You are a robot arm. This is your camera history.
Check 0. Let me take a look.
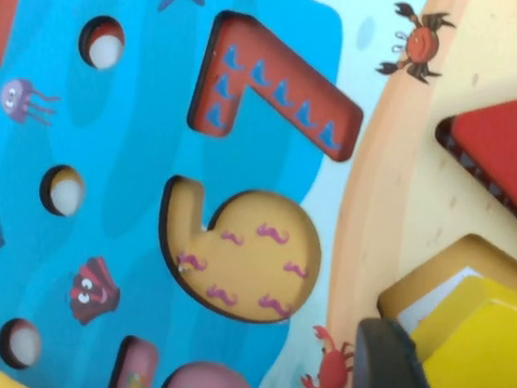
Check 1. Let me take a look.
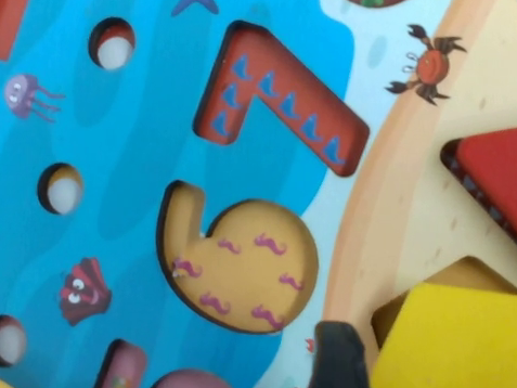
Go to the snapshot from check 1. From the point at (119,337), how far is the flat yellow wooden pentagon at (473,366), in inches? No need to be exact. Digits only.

3

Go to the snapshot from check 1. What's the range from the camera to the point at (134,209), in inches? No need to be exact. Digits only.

5

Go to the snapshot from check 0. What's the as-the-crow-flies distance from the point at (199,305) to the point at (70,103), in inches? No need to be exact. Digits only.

2

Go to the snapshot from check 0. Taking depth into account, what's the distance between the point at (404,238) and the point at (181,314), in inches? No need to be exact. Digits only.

2

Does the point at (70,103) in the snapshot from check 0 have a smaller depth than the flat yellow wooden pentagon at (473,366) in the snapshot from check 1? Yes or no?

No

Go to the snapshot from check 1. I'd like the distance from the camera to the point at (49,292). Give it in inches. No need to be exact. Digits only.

5

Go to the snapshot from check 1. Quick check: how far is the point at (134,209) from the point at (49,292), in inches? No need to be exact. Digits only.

1

